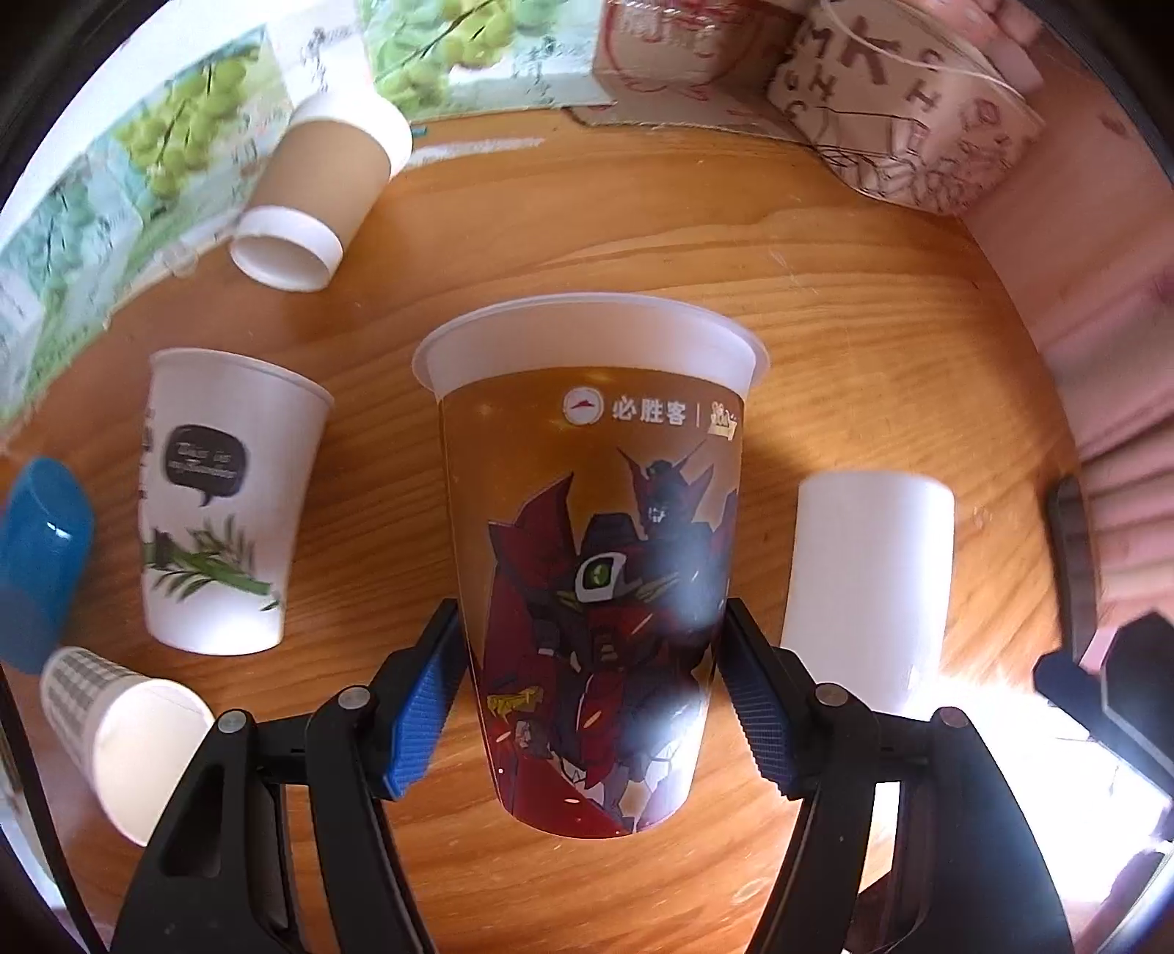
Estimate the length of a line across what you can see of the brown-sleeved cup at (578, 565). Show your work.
True span ≈ 5.8 cm
Edges: (458, 588), (732, 537)
Span in the image = √((732 − 458)² + (588 − 537)²) = 279 px
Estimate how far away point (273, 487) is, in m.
0.107
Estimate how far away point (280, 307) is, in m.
0.162
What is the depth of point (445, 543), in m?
0.151
